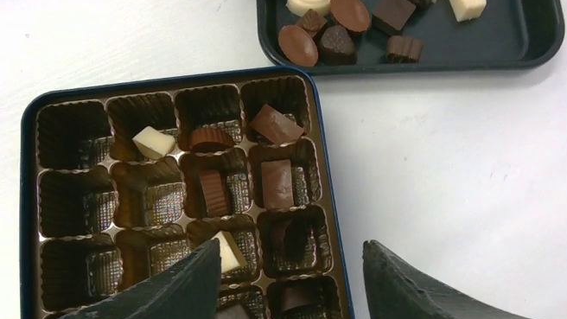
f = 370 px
In the gripper's forward direction, the gap from the tips to the dark tray at pixel [511, 39] measures 22.3 centimeters.
Compared with the jaws, the chocolate at pixel [338, 53] is off to the right.
The estimated depth of the white cube at pixel [155, 143] from the camera is 24.8 centimeters.
For alignment with the white cube at pixel [155, 143], the direction of travel is left.
The approach-axis offset between the TCP and the chocolate at pixel [338, 53] is 19.1 centimeters.
